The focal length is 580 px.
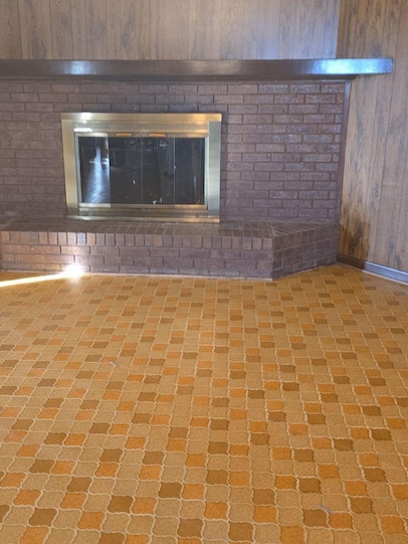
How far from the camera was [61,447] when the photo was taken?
228cm

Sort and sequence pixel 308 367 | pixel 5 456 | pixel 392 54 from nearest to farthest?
pixel 5 456 → pixel 308 367 → pixel 392 54

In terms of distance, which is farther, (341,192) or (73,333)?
(341,192)

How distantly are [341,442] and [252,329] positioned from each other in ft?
3.43

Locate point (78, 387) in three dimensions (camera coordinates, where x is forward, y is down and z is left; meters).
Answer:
(2.68, 0.53, 0.57)

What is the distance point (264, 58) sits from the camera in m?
4.07

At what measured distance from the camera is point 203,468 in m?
2.19

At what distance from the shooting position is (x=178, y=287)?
3.92 meters

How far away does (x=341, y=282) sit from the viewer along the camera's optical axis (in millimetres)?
4027

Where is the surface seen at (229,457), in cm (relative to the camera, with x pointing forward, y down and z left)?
(226, 69, -9)

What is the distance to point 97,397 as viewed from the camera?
2606 millimetres

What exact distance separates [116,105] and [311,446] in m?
2.90

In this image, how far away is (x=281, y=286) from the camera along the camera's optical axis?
3960 mm

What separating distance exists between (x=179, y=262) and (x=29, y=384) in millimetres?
1665

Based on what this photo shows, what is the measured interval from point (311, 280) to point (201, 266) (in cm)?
76

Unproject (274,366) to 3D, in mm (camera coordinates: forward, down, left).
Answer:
(2913, 457, -343)

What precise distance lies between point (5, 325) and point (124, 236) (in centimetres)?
112

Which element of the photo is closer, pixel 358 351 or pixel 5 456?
pixel 5 456

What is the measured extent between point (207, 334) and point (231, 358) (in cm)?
29

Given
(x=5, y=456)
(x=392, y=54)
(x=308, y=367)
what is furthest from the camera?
(x=392, y=54)

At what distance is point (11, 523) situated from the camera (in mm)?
1921

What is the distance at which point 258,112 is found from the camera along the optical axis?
4194mm

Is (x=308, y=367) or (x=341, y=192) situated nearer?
(x=308, y=367)
